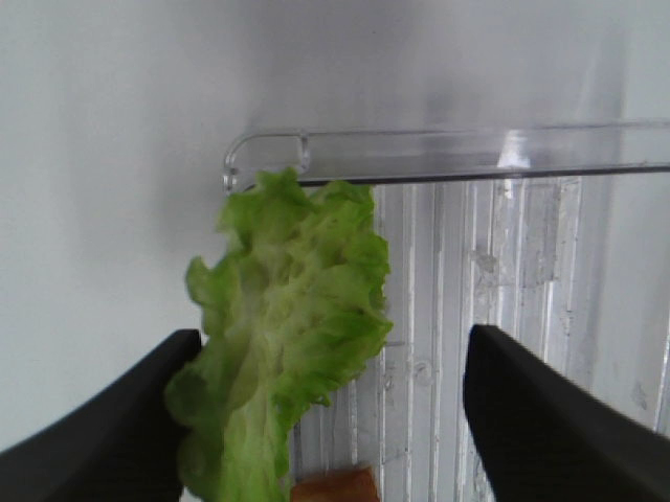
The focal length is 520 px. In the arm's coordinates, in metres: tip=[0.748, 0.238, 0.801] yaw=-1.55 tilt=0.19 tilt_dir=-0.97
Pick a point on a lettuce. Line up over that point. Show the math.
Lettuce: at (304, 349)
Where the gripper would land: (308, 290)
Offset right in the image ~ 0.000 m
Offset up in the image ~ -0.024 m
Image right, in the arm's axes = (cos(yaw), sin(yaw)) = (cos(-1.55), sin(-1.55)) = (0.021, -1.000)
Image up, in the arm's axes = (-sin(yaw), cos(yaw)) = (1.000, 0.021)
Move = offset right * image right + offset up * image up = 0.000 * (0.021, -1.000) + (-0.024) * (1.000, 0.021) = (-0.024, -0.001) m
Goal = tip + move = (0.748, 0.238) + (-0.024, -0.001) = (0.724, 0.237) m
Length of the move = sqrt((-0.024)**2 + (-0.001)**2) = 0.024 m
Lined up before moving (within 0.02 m)? 0.024 >= 0.02, so no
